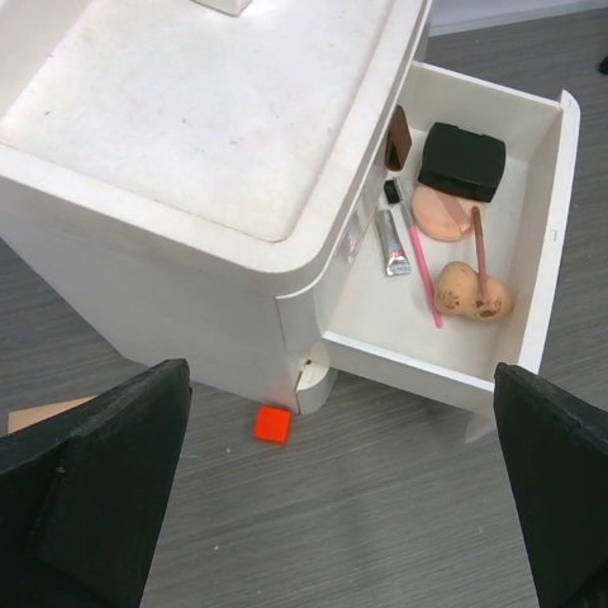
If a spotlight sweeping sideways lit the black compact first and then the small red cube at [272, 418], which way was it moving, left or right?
Left.
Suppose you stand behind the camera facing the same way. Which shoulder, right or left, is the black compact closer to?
Right.
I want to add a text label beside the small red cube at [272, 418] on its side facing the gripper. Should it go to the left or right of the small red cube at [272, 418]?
Right.
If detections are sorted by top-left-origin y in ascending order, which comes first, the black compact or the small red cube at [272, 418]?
The black compact.
